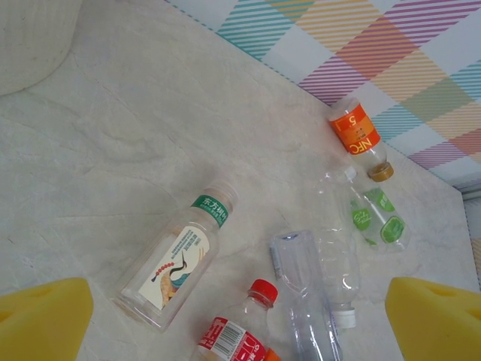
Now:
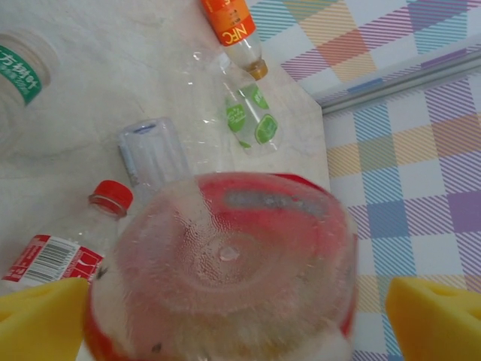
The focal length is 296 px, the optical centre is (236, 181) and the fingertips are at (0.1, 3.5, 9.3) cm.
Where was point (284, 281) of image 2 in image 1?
out of view
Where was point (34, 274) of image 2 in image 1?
[218, 346]
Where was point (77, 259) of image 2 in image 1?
[243, 340]
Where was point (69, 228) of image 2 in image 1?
[237, 315]
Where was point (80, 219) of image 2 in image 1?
[243, 308]
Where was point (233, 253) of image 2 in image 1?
out of view
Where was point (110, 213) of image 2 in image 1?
[262, 304]
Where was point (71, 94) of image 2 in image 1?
[239, 212]
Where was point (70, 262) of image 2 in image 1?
[239, 341]
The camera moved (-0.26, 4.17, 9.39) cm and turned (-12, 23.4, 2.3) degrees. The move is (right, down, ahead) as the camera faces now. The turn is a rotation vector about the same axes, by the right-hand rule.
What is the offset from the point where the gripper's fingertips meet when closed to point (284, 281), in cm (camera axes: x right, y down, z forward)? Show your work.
Match in image 1: out of view, so can't triangulate
Estimated depth ≈ 6.7 cm
Right of the camera = (x − centre x) × depth / focal length = (284 − 236) × 6.7 / 296 = 1.1 cm
Down from the camera = (y − centre y) × depth / focal length = (281 − 181) × 6.7 / 296 = 2.3 cm
From the fingertips = (right, down, depth) − fingertips = (1.1, 2.3, 6.7) − (0.1, 3.5, 9.3) = (1.0, -1.2, -2.6) cm
Between the fingers? no
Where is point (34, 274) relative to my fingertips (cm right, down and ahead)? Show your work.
Match in image 1: (218, 346)
Lens distortion: small
Without the rotation = (218, 346) rotated by (12, -23.4, -2.3) degrees = (100, 287)
Shift in x = 100 − 34 = 66 px
Pixels from centre = 100 − 236 = -136 px
Depth = (focal length × move right − pixels from centre × move ahead) / shift = (296 × (-0.26) − (-136) × 9.39) / 66 = (-76.96 − (-1277.04)) / 66 = 1200.08 / 66 = 18.2 cm
Right of the camera ≈ -12.6 cm
Down from the camera ≈ 5.8 cm
From the fingertips = (right, down, depth) − fingertips = (-12.6, 5.8, 18.2) − (0.1, 3.5, 9.3) = (-12.7, 2.3, 8.9) cm
Between the fingers? no
